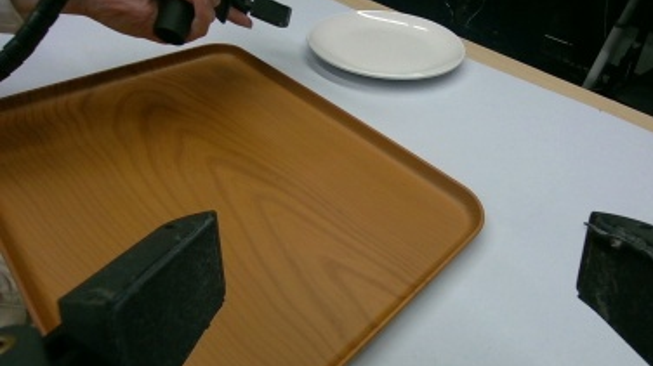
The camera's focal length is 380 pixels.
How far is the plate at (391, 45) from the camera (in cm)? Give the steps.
Real size: about 19.7 cm
Edge pixels: (310, 45), (462, 45)
Size in pixels = 462 - 310 = 152 px
Distance from the camera = focal length * real size / size in pixels = 380 * 19.7 / 152 = 49.2 cm
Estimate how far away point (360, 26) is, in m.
0.531
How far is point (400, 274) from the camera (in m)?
0.249
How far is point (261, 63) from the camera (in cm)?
42.3
